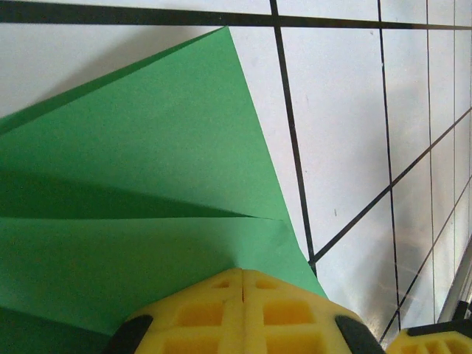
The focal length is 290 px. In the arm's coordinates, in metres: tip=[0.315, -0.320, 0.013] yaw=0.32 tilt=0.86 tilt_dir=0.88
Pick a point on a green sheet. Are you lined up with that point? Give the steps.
Green sheet: at (140, 189)
Where the gripper would land if lowered vertically: (235, 283)
Offset right in the image: about -0.034 m
Offset up in the image: about 0.032 m
Image right, in the arm's axes = (cos(yaw), sin(yaw)) = (cos(0.32), sin(0.32)) = (0.949, 0.315)
Image up, in the arm's axes = (-sin(yaw), cos(yaw)) = (-0.315, 0.949)
Move = offset right * image right + offset up * image up = -0.034 * (0.949, 0.315) + 0.032 * (-0.315, 0.949) = (-0.042, 0.020) m
Goal = tip + move = (0.315, -0.320) + (-0.042, 0.020) = (0.273, -0.300) m
Distance to move = sqrt((-0.042)^2 + 0.020^2) = 0.047 m
Lined up (within 0.02 m)? 0.047 >= 0.02, so no
